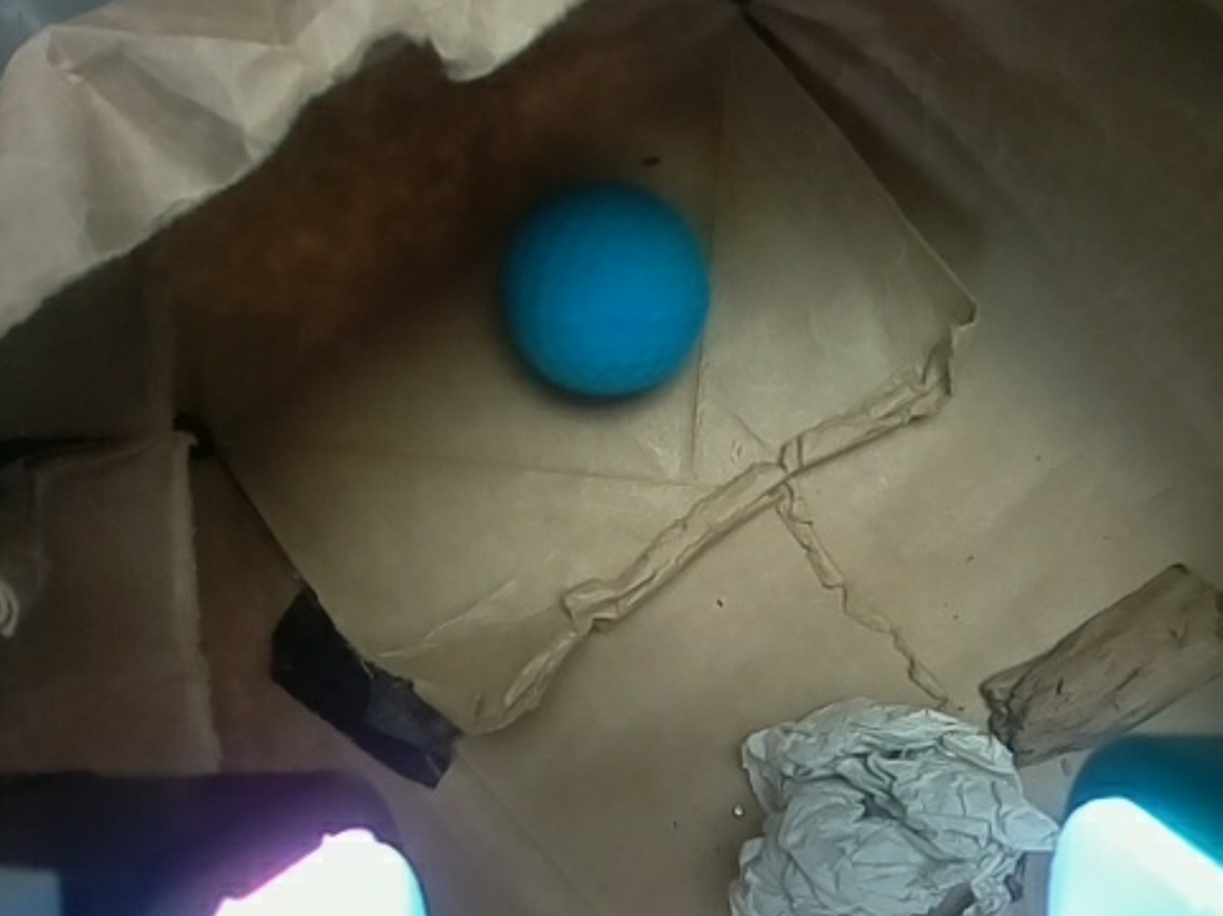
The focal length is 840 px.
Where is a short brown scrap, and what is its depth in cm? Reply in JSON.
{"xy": [1117, 660], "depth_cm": 18.3}
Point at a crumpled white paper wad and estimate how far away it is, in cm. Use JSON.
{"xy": [878, 823], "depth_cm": 15.8}
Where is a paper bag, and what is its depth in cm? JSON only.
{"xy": [1188, 365], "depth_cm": 17.1}
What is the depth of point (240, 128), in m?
0.07
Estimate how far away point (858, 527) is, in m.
0.19
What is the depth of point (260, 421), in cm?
18.3
